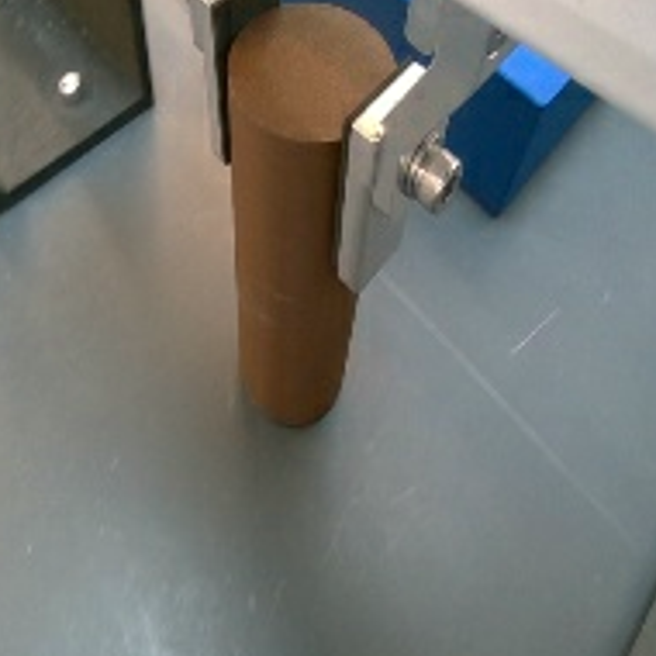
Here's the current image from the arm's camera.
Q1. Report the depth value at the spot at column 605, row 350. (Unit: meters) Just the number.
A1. 0.229

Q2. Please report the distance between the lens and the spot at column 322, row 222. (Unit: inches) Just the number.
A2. 5.3

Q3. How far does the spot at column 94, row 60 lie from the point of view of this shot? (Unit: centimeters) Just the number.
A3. 25.4

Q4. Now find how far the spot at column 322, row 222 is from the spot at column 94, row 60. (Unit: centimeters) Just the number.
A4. 18.4

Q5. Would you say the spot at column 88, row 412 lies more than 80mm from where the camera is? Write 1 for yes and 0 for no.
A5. 1

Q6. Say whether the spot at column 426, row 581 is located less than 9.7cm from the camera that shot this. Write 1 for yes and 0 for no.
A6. 0

